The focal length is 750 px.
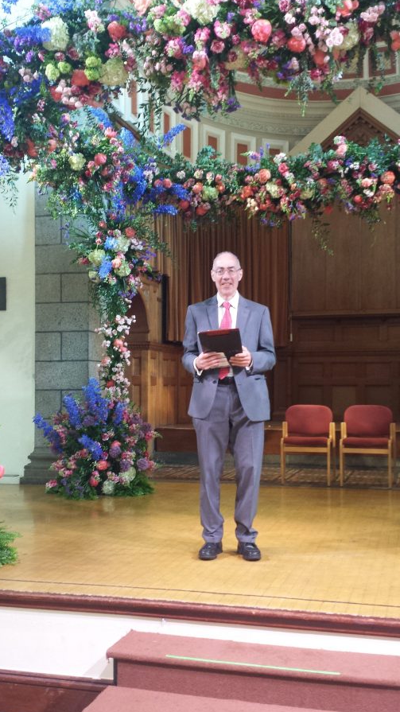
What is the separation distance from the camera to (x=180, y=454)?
30.0 ft

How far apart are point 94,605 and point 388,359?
298 inches

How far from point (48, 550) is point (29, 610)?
95cm

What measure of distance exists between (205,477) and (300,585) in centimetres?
78

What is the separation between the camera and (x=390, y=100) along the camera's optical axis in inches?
412

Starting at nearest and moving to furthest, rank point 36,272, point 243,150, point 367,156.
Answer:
point 367,156, point 36,272, point 243,150

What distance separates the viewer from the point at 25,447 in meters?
7.18

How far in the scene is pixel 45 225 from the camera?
702 cm

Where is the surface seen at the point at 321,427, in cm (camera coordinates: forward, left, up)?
(743, -120, -71)

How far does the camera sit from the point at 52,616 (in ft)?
10.7

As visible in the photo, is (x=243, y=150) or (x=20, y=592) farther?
(x=243, y=150)

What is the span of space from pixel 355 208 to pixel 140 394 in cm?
381

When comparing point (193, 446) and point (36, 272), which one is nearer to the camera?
point (36, 272)

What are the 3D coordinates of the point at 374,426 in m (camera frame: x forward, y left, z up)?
(7.46, -1.73, -0.70)

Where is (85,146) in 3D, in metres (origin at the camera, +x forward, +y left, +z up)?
(5.39, 0.82, 1.49)

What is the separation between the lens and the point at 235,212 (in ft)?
21.8

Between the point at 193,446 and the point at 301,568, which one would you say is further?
the point at 193,446

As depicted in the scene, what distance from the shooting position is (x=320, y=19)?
128 inches

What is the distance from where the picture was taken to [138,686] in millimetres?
2885

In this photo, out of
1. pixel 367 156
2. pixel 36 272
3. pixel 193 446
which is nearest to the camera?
pixel 367 156

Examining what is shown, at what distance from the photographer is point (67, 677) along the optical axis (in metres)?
3.15

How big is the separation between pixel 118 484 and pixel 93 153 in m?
2.71

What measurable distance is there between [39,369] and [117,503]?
1.72 metres
